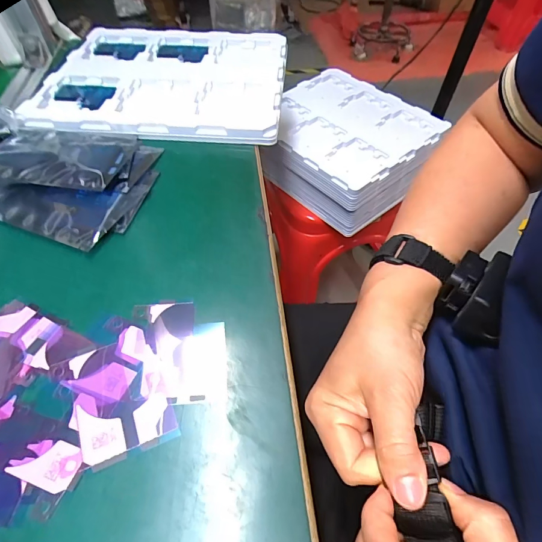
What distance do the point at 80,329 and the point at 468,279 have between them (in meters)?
0.284

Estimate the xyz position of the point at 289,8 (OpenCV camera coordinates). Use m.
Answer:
(0.121, -1.724, 2.291)

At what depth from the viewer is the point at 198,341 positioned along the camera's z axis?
0.265 metres

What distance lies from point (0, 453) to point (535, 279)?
1.061 ft

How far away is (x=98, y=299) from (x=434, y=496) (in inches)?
10.55

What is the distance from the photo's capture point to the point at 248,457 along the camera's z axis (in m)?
0.219

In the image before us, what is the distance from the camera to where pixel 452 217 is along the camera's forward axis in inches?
10.47

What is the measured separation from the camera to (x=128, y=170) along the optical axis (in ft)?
1.205

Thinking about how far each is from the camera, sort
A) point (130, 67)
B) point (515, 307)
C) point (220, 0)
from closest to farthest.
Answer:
point (515, 307)
point (130, 67)
point (220, 0)

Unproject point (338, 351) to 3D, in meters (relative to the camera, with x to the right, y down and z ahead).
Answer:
(0.044, 0.053, 0.227)

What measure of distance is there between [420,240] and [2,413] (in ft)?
1.031

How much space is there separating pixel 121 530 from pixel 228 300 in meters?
0.160

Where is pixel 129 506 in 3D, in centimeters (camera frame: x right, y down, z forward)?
(-8.2, 13.6, 20.2)

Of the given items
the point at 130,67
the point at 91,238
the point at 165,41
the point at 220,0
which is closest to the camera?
the point at 91,238

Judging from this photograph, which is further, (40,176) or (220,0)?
(220,0)

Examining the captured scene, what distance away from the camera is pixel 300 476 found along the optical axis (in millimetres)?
213

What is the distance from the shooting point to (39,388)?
0.240m

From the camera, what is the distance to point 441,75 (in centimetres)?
212.4

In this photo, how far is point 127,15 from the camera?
7.482ft

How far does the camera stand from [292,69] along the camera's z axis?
207.1 centimetres

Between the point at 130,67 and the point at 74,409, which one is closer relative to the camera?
the point at 74,409

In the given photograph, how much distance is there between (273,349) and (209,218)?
15.7cm

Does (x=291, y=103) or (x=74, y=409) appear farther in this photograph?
(x=291, y=103)
